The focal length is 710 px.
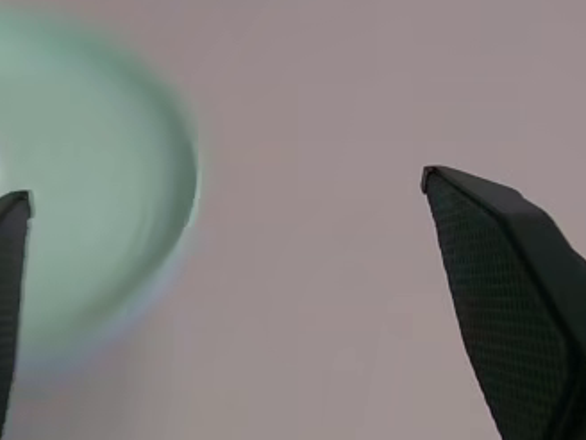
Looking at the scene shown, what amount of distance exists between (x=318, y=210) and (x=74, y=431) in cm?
14.5

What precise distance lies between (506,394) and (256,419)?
173 millimetres

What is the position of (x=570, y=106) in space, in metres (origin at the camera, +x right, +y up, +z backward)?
(0.152, 0.064, -0.415)

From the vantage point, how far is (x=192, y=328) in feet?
0.905

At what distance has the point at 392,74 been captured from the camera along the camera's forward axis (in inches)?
15.53

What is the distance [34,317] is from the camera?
24.9 cm

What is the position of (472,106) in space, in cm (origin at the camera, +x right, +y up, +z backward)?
(9.5, 6.2, -39.5)

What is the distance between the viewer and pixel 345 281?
0.307 meters

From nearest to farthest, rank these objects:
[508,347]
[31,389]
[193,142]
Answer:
1. [508,347]
2. [31,389]
3. [193,142]

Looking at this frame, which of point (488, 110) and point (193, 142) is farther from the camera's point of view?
point (488, 110)

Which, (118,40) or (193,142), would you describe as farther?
(118,40)

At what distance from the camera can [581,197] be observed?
37.3cm

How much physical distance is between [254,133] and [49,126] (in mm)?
99

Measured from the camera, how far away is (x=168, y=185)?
0.953 ft

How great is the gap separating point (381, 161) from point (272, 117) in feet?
0.188

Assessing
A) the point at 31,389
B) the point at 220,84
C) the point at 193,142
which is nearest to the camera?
the point at 31,389

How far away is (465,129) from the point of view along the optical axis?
0.381 m

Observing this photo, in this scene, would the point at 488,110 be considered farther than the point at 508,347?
Yes

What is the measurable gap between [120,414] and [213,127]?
14.5 cm

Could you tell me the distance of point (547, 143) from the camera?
0.392m

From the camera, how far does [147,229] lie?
0.280 metres

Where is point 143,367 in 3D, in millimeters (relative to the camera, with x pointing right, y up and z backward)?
(-56, -55, -261)

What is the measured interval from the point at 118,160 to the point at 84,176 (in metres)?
0.017
